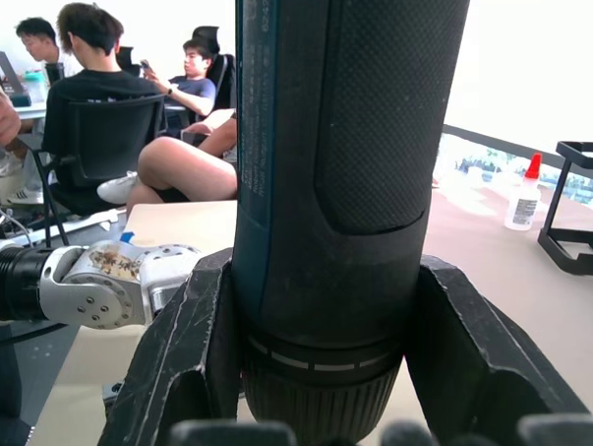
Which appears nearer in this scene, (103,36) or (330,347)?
(330,347)

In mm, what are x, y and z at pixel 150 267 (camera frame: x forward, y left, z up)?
(275, 104, -32)

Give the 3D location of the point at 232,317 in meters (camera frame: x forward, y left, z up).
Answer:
(0.077, 0.013, -0.019)

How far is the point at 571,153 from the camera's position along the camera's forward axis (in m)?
0.500

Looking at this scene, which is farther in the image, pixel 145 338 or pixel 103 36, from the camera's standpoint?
pixel 103 36

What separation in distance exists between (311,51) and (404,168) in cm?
2.3

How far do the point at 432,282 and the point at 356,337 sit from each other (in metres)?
0.018

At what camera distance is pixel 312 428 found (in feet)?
0.268

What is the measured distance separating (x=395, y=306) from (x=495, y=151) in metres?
1.075

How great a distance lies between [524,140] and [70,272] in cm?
99.5

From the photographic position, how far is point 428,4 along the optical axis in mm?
54

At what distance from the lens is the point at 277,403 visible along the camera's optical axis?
3.17 inches

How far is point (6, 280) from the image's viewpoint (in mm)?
296

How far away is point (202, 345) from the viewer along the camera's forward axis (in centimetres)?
5.9

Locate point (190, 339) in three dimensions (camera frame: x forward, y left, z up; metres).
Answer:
(0.060, 0.017, -0.018)

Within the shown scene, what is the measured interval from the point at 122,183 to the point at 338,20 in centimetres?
158.0

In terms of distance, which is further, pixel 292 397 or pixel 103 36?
pixel 103 36

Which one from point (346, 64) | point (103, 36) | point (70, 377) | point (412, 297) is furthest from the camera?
point (103, 36)

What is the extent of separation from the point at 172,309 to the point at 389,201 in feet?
0.137

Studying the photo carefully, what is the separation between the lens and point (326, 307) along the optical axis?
0.222ft

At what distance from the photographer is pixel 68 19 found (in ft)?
4.238

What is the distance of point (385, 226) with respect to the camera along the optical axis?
0.209 ft

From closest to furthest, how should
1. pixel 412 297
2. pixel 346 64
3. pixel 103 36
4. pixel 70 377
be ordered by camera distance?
pixel 346 64 → pixel 412 297 → pixel 70 377 → pixel 103 36
